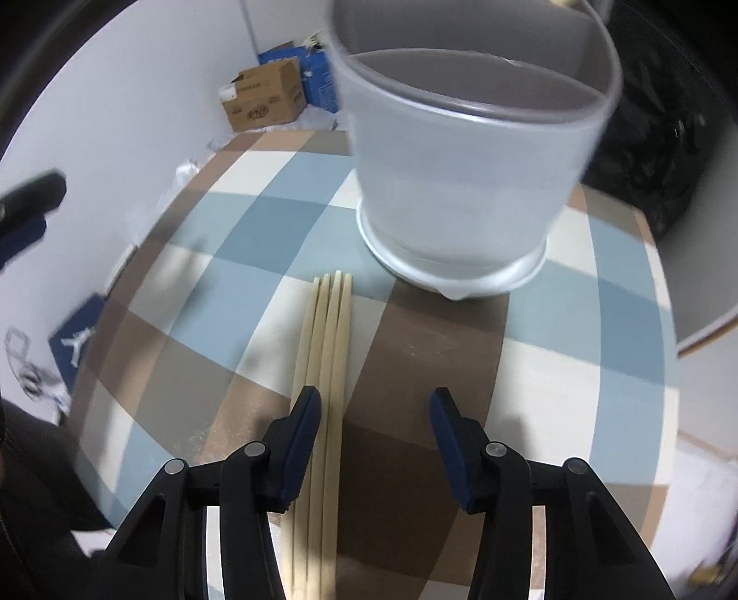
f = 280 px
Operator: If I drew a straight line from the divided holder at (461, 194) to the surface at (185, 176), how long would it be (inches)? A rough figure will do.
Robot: 39 inches
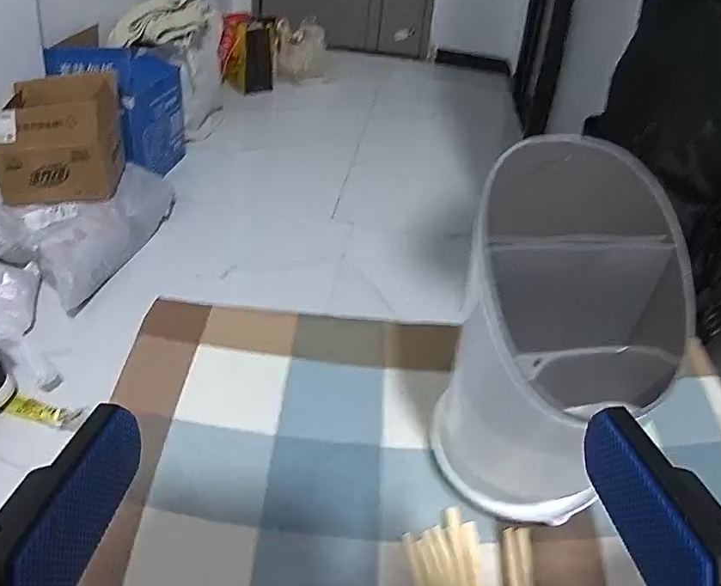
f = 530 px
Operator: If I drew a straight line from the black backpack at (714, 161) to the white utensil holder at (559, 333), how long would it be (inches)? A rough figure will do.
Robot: 10 inches
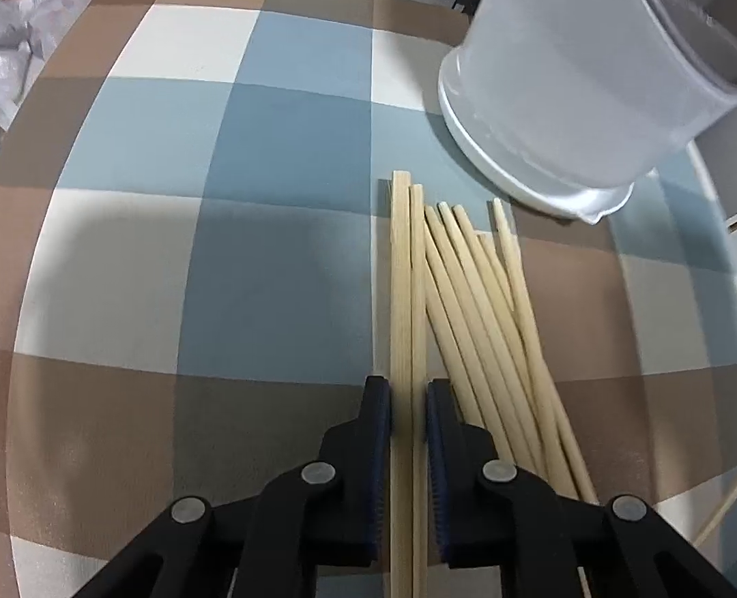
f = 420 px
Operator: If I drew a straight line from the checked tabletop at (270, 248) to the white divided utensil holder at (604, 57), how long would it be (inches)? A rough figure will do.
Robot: 5 inches
